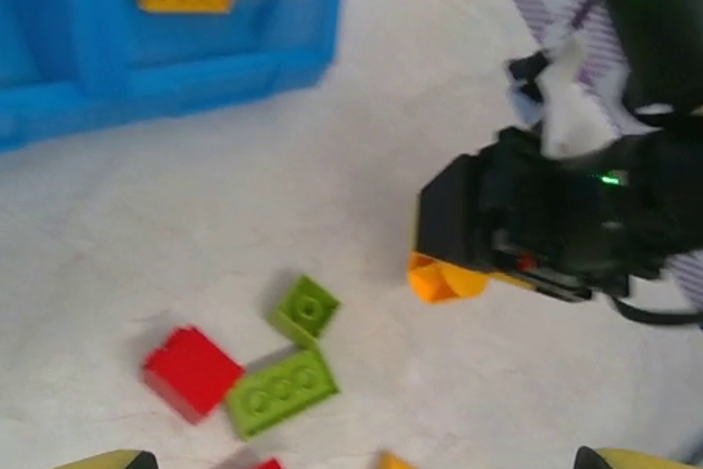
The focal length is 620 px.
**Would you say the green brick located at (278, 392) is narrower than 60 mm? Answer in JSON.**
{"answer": true}

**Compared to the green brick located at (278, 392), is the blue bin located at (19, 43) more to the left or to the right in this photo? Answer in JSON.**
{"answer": "left"}

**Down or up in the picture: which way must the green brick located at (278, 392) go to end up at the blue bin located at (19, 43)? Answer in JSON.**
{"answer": "up"}

